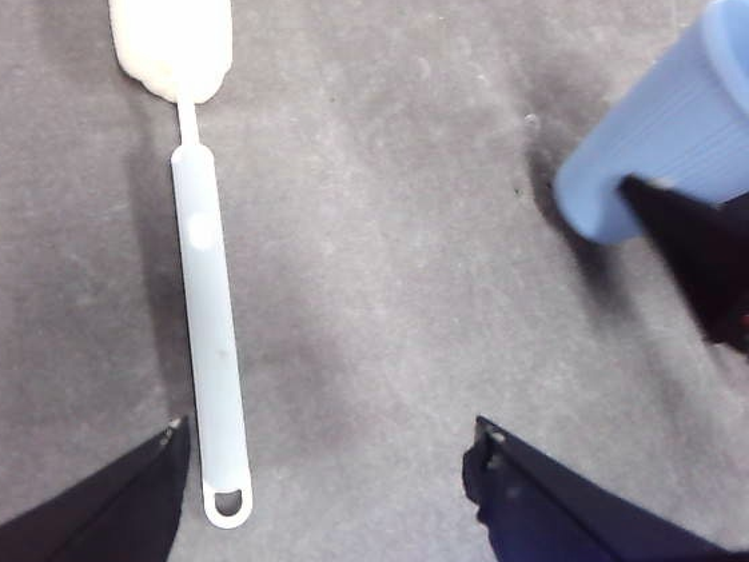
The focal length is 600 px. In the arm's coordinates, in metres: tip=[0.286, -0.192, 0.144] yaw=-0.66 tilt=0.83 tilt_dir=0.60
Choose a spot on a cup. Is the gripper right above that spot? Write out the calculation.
Cup: pixel (669, 128)
Where the gripper would land: (232, 509)
Offset right in the image ≈ 0.167 m
Offset up in the image ≈ 0.154 m
Image right, in the arm's axes = (cos(yaw), sin(yaw)) = (cos(-0.66), sin(-0.66)) = (0.790, -0.613)
Image up, in the arm's axes = (-sin(yaw), cos(yaw)) = (0.613, 0.790)
Move = offset right · image right + offset up · image up = 0.167 · (0.790, -0.613) + 0.154 · (0.613, 0.790) = (0.226, 0.019) m
Goal = tip + move = (0.286, -0.192) + (0.226, 0.019) = (0.512, -0.173) m
Length of the move = √(0.226² + 0.019²) = 0.227 m
Lined up (within 0.02 m)? 0.227 ≥ 0.02, so no
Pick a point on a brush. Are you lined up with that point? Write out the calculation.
Brush: pixel (212, 343)
Where the gripper would land: (232, 509)
Offset right in the image ≈ -0.014 m
Offset up in the image ≈ 0.064 m
Image right, in the arm's axes = (cos(yaw), sin(yaw)) = (cos(-0.66), sin(-0.66)) = (0.790, -0.613)
Image up, in the arm's axes = (-sin(yaw), cos(yaw)) = (0.613, 0.790)
Move = offset right · image right + offset up · image up = -0.014 · (0.790, -0.613) + 0.064 · (0.613, 0.790) = (0.028, 0.059) m
Goal = tip + move = (0.286, -0.192) + (0.028, 0.059) = (0.314, -0.133) m
Length of the move = √(0.028² + 0.059²) = 0.065 m
Lined up (within 0.02 m)? 0.065 ≥ 0.02, so no
